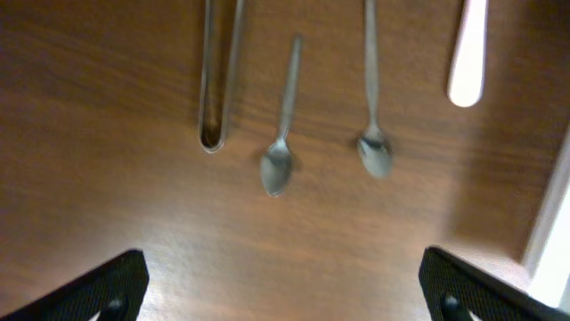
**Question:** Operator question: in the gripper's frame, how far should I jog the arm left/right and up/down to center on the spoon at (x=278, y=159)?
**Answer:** 6 millimeters left and 38 millimeters down

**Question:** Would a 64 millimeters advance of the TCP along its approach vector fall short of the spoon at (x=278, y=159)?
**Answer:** Yes

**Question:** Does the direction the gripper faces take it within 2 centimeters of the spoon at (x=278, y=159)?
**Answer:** No

